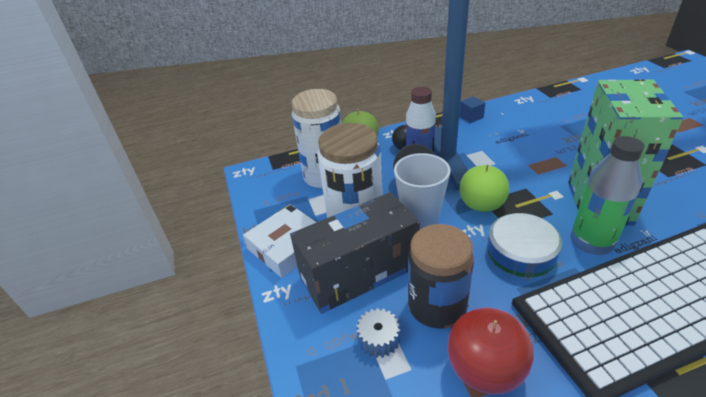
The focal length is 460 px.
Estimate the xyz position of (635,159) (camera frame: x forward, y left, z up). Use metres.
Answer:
(0.490, -0.304, 0.042)

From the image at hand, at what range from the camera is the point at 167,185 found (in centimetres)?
223.0

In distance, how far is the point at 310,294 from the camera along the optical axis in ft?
1.82

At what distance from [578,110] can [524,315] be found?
48.9 cm

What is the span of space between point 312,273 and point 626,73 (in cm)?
80.9

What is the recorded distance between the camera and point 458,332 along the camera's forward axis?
0.43 meters

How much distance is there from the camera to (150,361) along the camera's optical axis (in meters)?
1.50

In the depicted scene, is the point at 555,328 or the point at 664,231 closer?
the point at 555,328

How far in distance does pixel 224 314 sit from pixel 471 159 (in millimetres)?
1191

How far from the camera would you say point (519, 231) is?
1.848 feet

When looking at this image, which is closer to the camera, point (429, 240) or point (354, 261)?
point (429, 240)

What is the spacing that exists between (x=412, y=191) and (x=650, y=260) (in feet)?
0.95

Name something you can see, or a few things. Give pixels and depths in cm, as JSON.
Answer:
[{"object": "jar", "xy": [349, 166], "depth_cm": 55.0}, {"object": "gear", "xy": [378, 332], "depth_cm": 48.3}, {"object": "block", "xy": [472, 109], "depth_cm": 80.6}]

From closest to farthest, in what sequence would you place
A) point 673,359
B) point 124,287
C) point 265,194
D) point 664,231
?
point 673,359
point 664,231
point 265,194
point 124,287

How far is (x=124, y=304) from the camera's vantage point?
5.538 ft

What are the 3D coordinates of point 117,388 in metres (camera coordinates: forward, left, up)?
(1.434, 0.743, -0.599)

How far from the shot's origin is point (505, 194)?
0.61 metres

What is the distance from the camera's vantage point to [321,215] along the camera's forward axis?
26.24 inches
